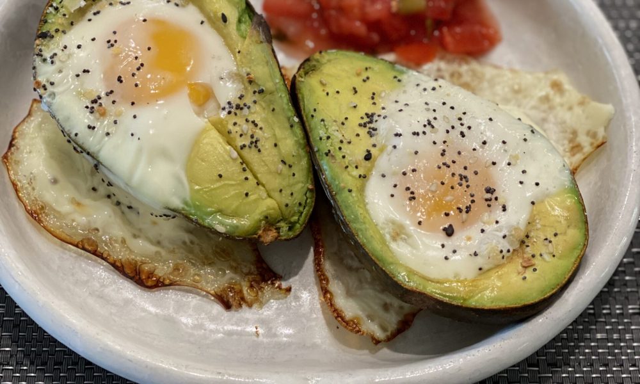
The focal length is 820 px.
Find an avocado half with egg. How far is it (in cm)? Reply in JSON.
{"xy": [440, 189], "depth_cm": 24.7}
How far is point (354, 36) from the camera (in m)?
0.313
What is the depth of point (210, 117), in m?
0.246
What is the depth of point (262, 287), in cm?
26.5
